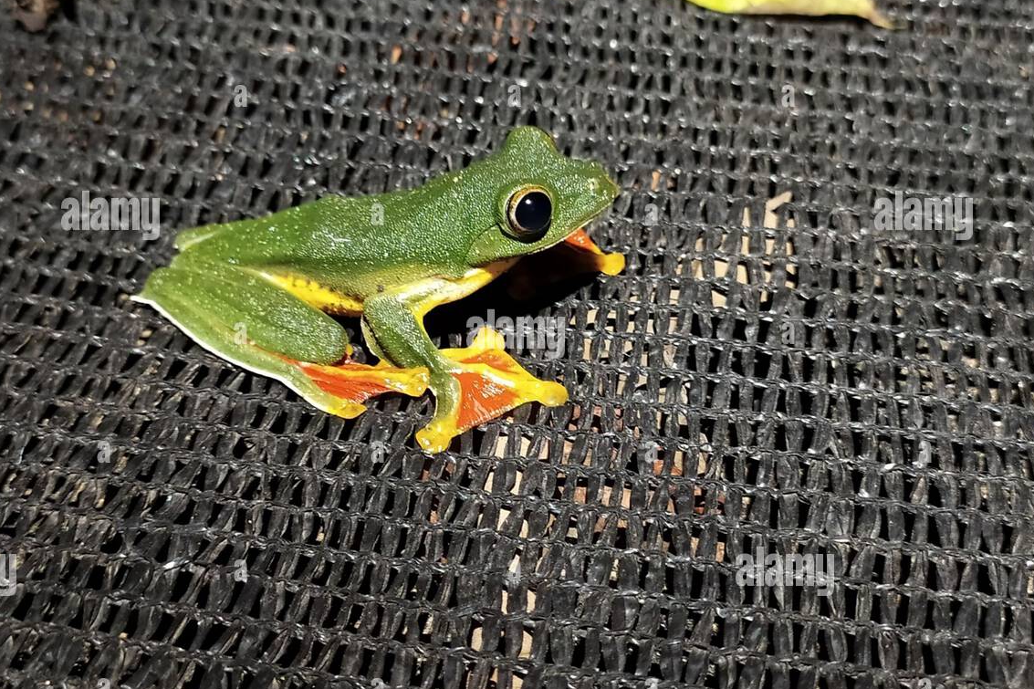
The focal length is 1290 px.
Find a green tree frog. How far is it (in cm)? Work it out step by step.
Location: (388, 285)
Edges: (184, 330), (615, 195)
Span in the image = sqrt((615 - 184)**2 + (330 - 195)**2) = 452 px
Actual span ~ 5.1 cm
Depth = focal length * actual span / span in the image = 1290 * 5.1 / 452 = 14.6 cm
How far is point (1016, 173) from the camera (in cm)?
16.3
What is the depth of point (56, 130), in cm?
17.0
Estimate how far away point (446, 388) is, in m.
0.140
